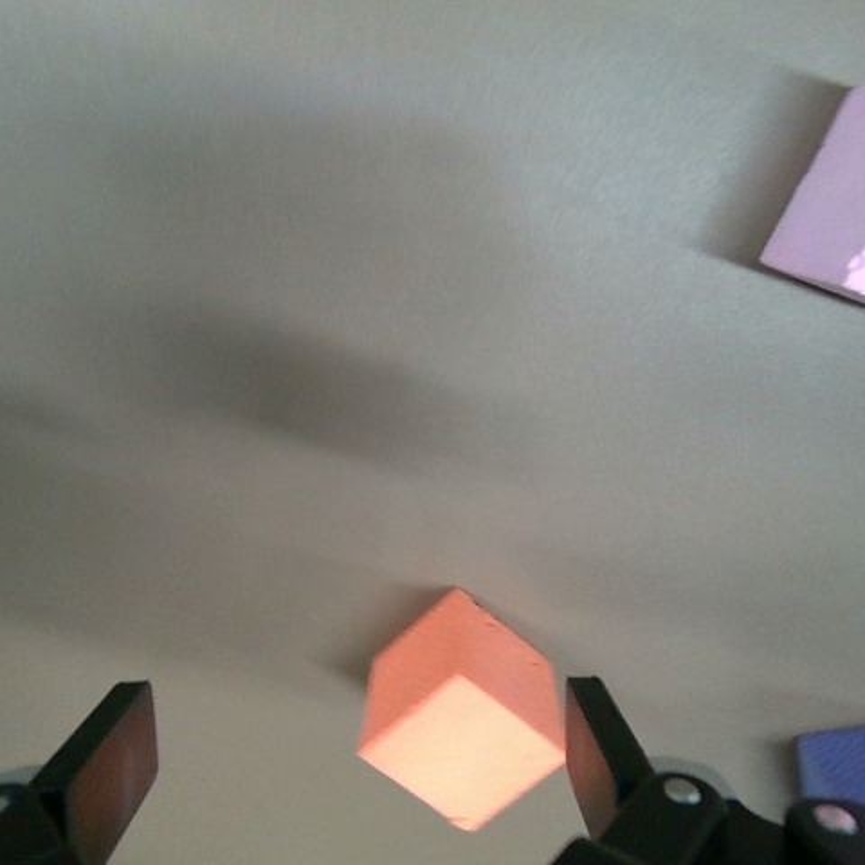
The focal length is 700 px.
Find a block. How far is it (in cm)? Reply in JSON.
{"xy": [462, 721], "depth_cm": 26.9}
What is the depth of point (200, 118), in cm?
25.2
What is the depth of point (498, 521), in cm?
30.3
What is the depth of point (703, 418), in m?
0.281
